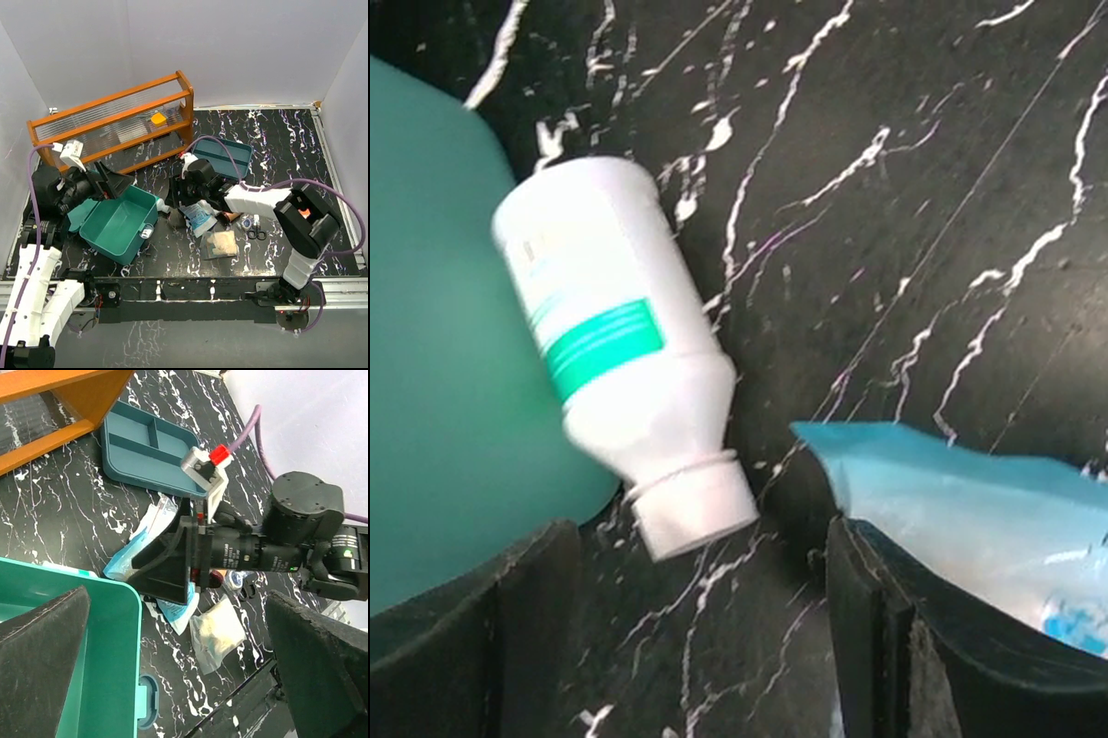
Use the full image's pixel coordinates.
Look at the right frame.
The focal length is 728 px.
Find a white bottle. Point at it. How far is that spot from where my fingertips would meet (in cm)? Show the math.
Where the fingertips would meet: at (701, 531), depth ~ 14.9 cm
White bottle: at (620, 342), depth ~ 17.1 cm
Forward = object depth - fingertip depth = 17.1 - 14.9 = 2.2 cm
Right of the fingertips ~ -2.0 cm
Down from the fingertips ~ -4.2 cm
Distance = sqrt(forward**2 + right**2 + down**2) = sqrt(2.2**2 + (-2.0)**2 + (-4.2)**2) = 5.1 cm
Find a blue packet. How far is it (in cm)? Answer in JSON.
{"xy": [1016, 527], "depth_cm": 14.3}
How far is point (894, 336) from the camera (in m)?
0.184
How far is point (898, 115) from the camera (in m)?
0.180
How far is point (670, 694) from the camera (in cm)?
22.1
